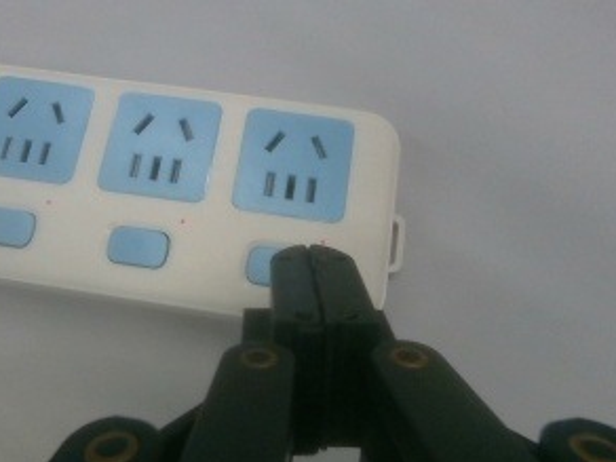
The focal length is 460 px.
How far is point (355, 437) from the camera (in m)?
0.081
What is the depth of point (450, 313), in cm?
15.9
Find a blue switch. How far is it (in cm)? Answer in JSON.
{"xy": [5, 224], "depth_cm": 13.8}
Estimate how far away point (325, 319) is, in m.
0.080
